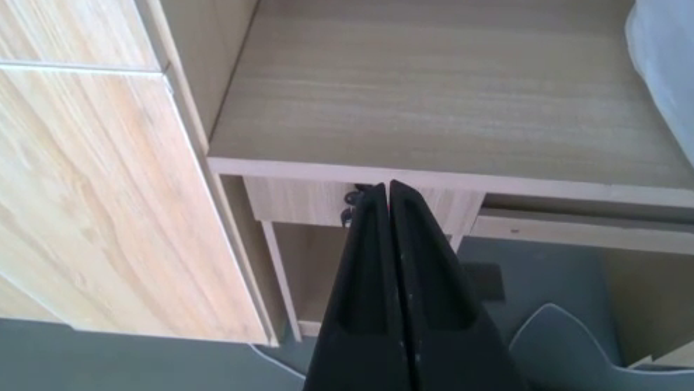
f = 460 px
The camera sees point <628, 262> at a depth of 43.6 inches.
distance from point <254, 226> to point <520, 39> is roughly 18.4 inches
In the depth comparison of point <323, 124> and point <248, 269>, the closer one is point <323, 124>.
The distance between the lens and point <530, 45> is 25.0 inches.
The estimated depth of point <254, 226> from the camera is 28.0 inches.
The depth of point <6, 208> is 24.3 inches.
